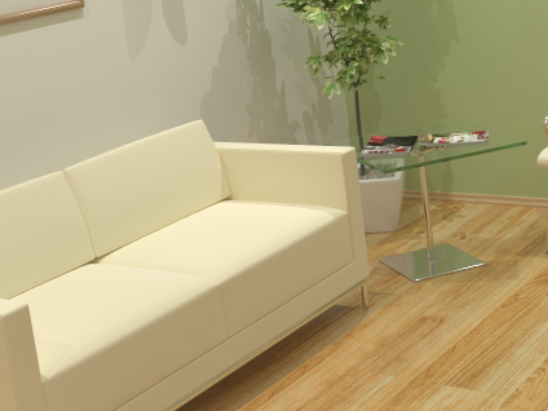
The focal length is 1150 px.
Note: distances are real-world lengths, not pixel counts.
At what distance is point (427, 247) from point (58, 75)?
6.55ft

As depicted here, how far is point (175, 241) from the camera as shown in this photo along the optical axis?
4777 mm

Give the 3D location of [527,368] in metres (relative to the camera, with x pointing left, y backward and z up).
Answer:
(-0.96, -4.44, -0.62)

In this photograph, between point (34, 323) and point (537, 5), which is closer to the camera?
point (34, 323)

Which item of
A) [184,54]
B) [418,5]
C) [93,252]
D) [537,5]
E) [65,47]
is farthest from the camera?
[418,5]

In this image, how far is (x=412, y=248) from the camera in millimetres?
5969

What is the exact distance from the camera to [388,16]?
6.61 meters

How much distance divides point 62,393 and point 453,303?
2.09 m

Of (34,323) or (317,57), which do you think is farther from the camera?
(317,57)

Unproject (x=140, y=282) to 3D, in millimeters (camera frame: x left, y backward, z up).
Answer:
(502, -4317, -286)

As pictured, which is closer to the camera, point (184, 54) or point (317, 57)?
point (184, 54)

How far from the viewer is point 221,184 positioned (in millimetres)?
5341

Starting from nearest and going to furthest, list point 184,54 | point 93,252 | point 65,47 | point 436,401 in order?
point 436,401
point 93,252
point 65,47
point 184,54

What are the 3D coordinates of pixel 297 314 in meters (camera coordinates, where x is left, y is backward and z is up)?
(-0.10, -4.77, -0.45)

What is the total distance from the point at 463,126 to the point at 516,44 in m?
0.73

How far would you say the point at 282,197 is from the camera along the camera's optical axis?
17.2ft

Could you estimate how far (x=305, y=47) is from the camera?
6.57 metres

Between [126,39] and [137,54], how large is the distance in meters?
0.11

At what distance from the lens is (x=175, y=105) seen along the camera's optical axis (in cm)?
566

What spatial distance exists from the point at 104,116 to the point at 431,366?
1.87 m

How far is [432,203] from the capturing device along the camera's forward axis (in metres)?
6.72

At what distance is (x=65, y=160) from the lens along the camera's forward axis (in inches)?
200

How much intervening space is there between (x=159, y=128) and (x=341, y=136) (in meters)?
1.67
